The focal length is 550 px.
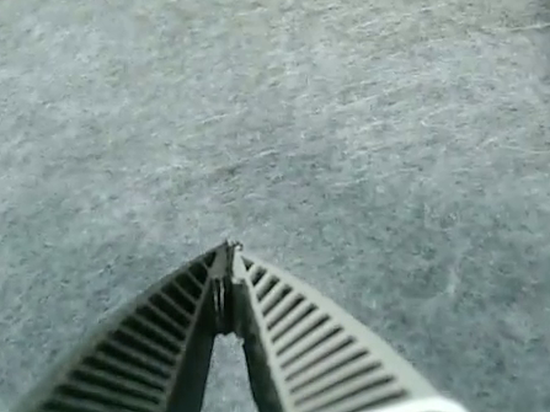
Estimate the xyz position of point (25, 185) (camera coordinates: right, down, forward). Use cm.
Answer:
(-11.0, -0.9, 24.4)

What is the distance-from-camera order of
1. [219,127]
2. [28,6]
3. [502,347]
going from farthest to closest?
[28,6] → [219,127] → [502,347]

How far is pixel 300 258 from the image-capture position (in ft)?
0.671

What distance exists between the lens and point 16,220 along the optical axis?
236 mm

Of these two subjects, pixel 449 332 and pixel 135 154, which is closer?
pixel 449 332

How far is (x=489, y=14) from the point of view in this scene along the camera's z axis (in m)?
0.240

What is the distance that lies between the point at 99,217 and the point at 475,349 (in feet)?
0.493

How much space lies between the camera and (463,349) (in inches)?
7.13

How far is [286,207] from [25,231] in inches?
4.37

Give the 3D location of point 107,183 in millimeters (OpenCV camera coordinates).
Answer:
(-72, -9, 236)

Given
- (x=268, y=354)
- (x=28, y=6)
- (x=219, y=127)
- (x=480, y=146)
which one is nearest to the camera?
(x=268, y=354)

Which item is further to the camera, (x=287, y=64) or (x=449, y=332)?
(x=287, y=64)

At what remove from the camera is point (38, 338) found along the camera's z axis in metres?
0.210

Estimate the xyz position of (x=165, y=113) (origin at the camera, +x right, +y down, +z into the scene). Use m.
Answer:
(-0.049, -0.042, 0.248)

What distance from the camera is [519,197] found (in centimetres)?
20.0

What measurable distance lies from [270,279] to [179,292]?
1.8 cm

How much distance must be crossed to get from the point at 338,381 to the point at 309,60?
0.185 meters

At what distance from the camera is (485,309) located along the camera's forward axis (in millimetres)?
185

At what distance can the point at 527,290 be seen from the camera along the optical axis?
18.6cm

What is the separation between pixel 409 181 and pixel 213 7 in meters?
0.136

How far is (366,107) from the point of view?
229mm

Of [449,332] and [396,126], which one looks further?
[396,126]

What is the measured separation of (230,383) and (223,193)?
0.239 ft
